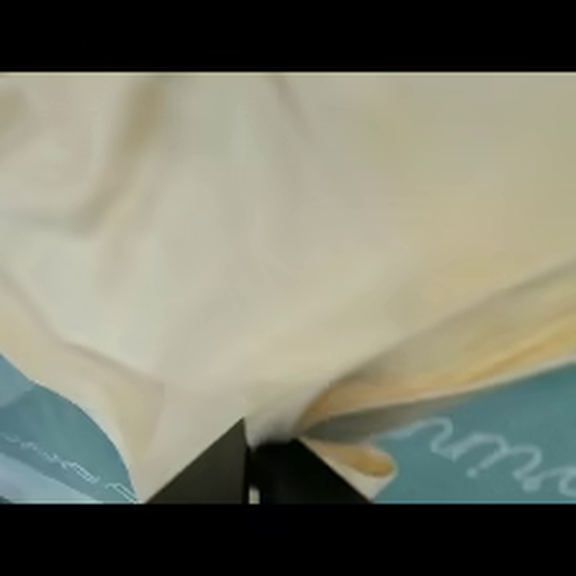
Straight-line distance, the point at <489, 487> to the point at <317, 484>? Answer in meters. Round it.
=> 0.11
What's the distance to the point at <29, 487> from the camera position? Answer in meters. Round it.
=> 0.41
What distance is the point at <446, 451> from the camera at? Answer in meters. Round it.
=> 0.22
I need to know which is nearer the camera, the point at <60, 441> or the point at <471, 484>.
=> point at <471, 484>
